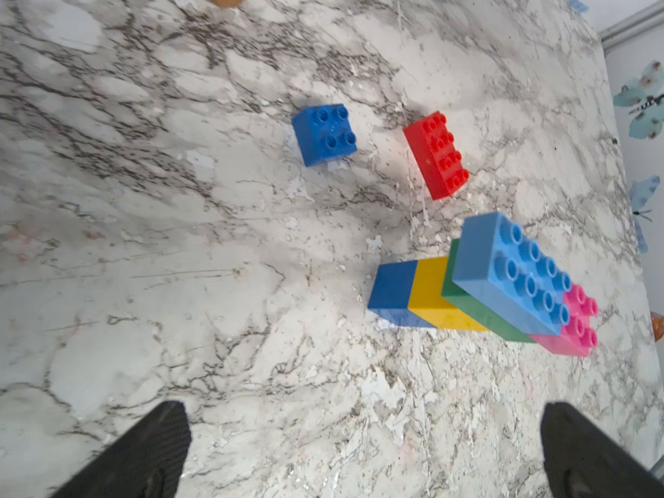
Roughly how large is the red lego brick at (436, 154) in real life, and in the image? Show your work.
True size ≈ 6.3 cm
Edges: (422, 119), (453, 193)
Size in pixels = sqrt((453 - 422)^2 + (193 - 119)^2) = 80 px
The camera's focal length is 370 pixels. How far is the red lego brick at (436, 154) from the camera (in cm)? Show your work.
Depth = focal length * true size / size in pixels = 370 * 6.3 / 80 = 29.1 cm
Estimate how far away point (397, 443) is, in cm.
25.0
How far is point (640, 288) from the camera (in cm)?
63.4
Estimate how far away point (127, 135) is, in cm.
18.0
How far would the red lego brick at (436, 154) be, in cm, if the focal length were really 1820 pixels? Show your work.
Depth = focal length * true size / size in pixels = 1820 * 6.3 / 80 = 143.3 cm
